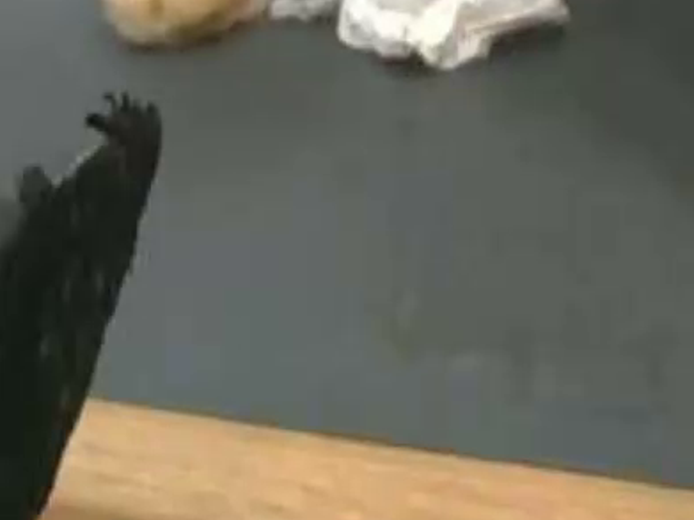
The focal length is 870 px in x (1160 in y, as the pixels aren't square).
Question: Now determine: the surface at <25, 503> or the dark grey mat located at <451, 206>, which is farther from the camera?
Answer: dark grey mat located at <451, 206>

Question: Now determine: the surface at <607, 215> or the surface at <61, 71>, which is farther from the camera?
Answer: surface at <61, 71>

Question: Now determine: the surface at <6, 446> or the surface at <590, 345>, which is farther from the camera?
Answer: surface at <590, 345>

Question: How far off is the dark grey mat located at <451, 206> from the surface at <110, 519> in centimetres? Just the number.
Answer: 14.6

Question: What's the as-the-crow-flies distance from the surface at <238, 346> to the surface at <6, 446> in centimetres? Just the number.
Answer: 20.6

